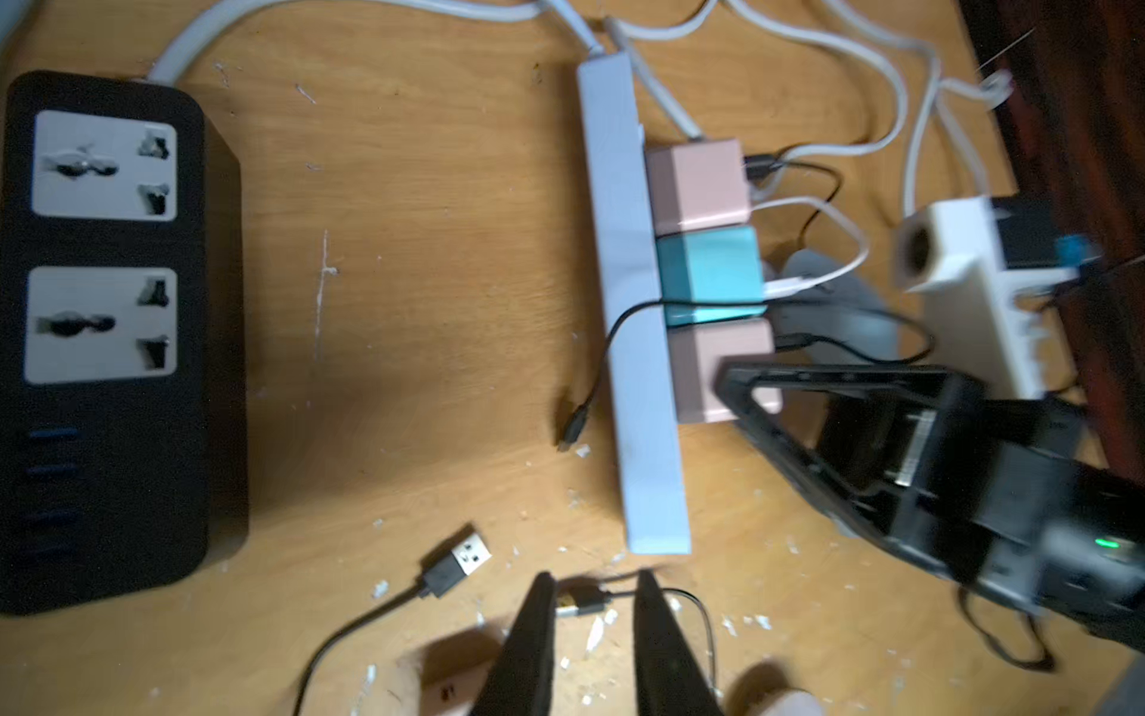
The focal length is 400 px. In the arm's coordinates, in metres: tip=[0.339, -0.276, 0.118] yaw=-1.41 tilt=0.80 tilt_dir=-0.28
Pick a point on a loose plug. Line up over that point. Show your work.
Loose plug: at (579, 605)
Going straight down, the gripper lands at: (498, 529)
Error right in the picture ≈ 0.039 m
Error up in the picture ≈ -0.034 m
Picture right, in the arm's axes = (cos(yaw), sin(yaw)) = (cos(-1.41), sin(-1.41)) = (0.160, -0.987)
Picture up, in the arm's axes = (-sin(yaw), cos(yaw)) = (0.987, 0.160)
Move = error right × picture right + error up × picture up = 0.039 × (0.160, -0.987) + (-0.034) × (0.987, 0.160) = (-0.027, -0.044) m
Target = tip + move = (0.339, -0.276) + (-0.027, -0.044) = (0.312, -0.320) m
Length of the move = √((-0.027)² + (-0.044)²) = 0.052 m
Lined up to begin with (within 0.02 m)? 0.052 ≥ 0.02, so no
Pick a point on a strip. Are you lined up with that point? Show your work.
Strip: at (625, 279)
Going straight down, the gripper lands at: (498, 529)
Error right in the picture ≈ 0.042 m
Error up in the picture ≈ 0.104 m
Picture right, in the arm's axes = (cos(yaw), sin(yaw)) = (cos(-1.41), sin(-1.41)) = (0.160, -0.987)
Picture up, in the arm's axes = (-sin(yaw), cos(yaw)) = (0.987, 0.160)
Move = error right × picture right + error up × picture up = 0.042 × (0.160, -0.987) + 0.104 × (0.987, 0.160) = (0.109, -0.025) m
Target = tip + move = (0.339, -0.276) + (0.109, -0.025) = (0.448, -0.301) m
Length of the move = √(0.109² + (-0.025)²) = 0.112 m
Lined up (within 0.02 m)? 0.112 ≥ 0.02, so no
